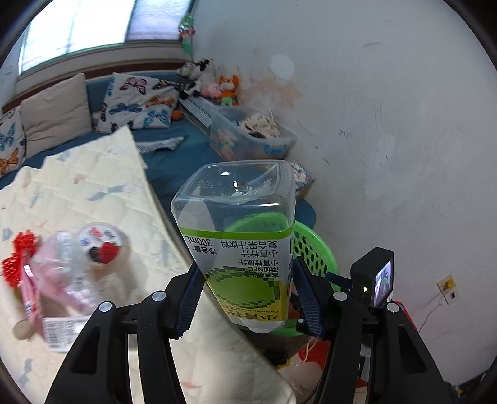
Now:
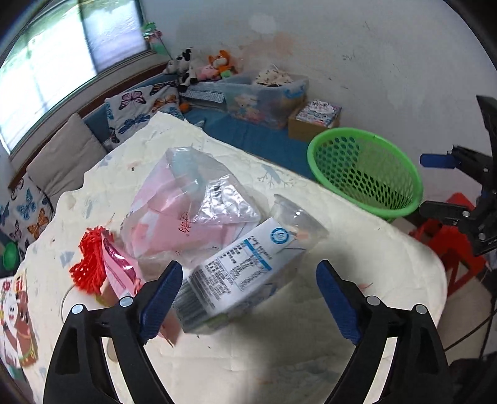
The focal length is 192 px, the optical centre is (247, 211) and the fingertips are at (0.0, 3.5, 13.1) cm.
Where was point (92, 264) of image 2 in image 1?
[17, 263]
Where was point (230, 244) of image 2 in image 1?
[83, 315]
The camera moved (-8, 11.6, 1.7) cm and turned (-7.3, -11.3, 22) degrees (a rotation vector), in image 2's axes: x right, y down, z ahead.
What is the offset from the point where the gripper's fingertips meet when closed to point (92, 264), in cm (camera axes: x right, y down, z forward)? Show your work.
Same point in image 1: (17, 263)
Lens distortion: too large to triangulate
Depth by eye ≈ 17.1 cm
Right of the camera ≈ -19.0 cm
Down from the camera ≈ 6.4 cm
From the fingertips = (right, down, depth) − fingertips = (-19.0, 6.4, 17.1) − (0.0, 3.5, 13.1) = (-19.0, 2.9, 4.0) cm
Between the fingers? no
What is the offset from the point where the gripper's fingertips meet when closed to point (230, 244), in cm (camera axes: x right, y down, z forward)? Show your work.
Same point in image 1: (83, 315)
Lens distortion: too large to triangulate
Depth by eye ≈ 14.7 cm
Right of the camera = (x − centre x) × depth / focal length = (230 − 247) × 14.7 / 192 = -1.3 cm
Down from the camera = (y − centre y) × depth / focal length = (244 − 211) × 14.7 / 192 = 2.5 cm
From the fingertips = (right, down, depth) − fingertips = (-1.3, 2.5, 14.7) − (0.0, 3.5, 13.1) = (-1.3, -1.0, 1.6) cm
Between the fingers? no
